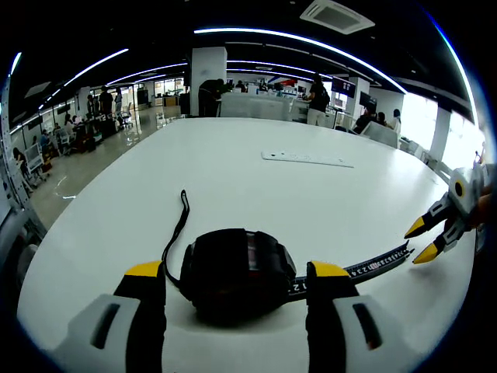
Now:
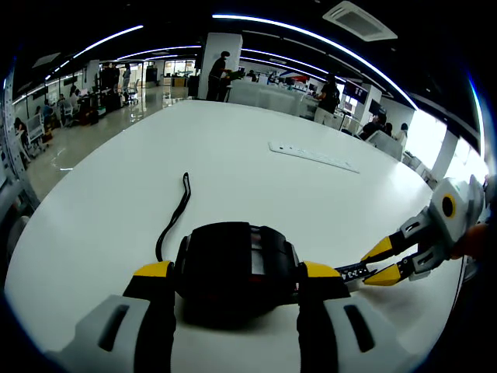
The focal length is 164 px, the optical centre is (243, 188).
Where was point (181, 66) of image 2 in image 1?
[170, 85]
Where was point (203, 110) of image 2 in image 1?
[195, 127]
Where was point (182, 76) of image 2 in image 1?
[172, 95]
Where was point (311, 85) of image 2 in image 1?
[300, 88]
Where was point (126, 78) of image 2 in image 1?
[118, 102]
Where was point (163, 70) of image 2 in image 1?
[153, 91]
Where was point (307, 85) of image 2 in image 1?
[296, 87]
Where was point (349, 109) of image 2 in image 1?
[340, 105]
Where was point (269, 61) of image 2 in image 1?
[256, 69]
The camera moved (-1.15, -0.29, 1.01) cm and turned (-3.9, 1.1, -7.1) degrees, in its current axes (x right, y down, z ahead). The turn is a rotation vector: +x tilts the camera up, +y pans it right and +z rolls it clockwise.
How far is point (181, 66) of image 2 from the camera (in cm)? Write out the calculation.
In image 1: (170, 85)
Lens distortion: too large to triangulate
Depth by eye ~ 434.9 cm
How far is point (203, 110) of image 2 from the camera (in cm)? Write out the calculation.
In image 1: (195, 127)
Lens distortion: too large to triangulate
Depth by eye ~ 63.2 cm
